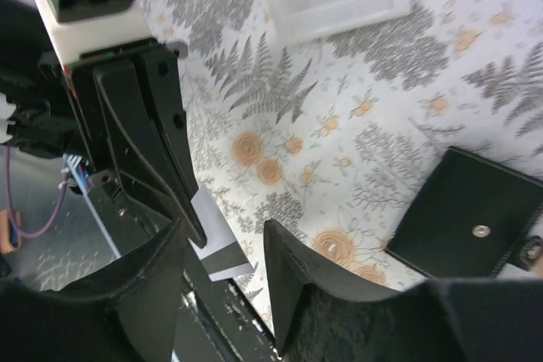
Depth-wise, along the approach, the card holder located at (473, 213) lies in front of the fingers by 6 cm.
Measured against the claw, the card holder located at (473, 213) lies right.
